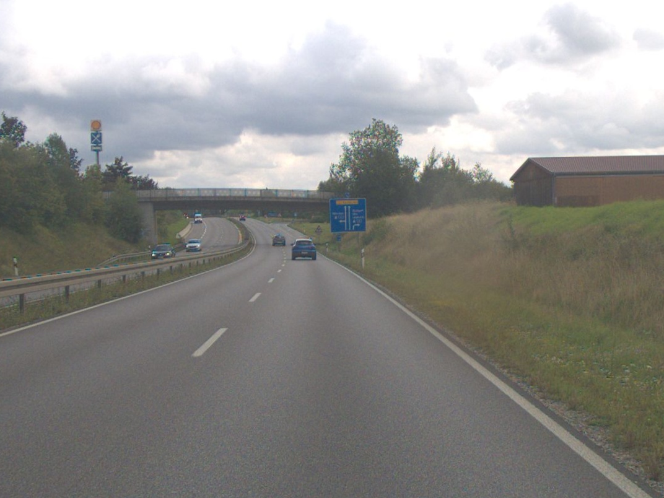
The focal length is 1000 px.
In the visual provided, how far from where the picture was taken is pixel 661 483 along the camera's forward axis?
260 inches

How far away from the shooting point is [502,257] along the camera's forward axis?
3745 cm

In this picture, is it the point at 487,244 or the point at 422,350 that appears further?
the point at 487,244

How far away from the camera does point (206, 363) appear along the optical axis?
12489mm

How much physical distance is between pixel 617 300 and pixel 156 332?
30.1 feet

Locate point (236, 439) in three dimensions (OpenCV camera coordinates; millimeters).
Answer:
(-732, 1404, 7761)

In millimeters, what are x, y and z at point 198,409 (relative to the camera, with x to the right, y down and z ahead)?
(-1224, 1406, 9225)

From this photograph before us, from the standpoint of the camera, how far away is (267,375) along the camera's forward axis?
11.5 m

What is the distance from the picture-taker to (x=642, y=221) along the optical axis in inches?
1057

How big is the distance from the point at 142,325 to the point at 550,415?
11.1 metres

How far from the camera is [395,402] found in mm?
9579

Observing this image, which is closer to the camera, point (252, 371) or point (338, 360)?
point (252, 371)

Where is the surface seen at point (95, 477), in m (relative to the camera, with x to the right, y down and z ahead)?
(-1.54, 1.41, 6.55)

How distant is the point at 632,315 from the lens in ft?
61.9

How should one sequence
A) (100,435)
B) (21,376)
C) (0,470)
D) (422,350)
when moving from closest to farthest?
(0,470) → (100,435) → (21,376) → (422,350)

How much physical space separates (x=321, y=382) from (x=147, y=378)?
200 centimetres

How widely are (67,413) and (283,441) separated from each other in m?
2.32

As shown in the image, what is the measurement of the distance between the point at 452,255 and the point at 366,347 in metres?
35.8

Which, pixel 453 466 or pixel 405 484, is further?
pixel 453 466

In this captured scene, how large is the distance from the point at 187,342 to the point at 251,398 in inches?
217

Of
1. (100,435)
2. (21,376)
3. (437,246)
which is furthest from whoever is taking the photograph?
(437,246)

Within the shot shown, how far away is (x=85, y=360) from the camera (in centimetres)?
1309

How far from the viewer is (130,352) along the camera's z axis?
13.9 meters
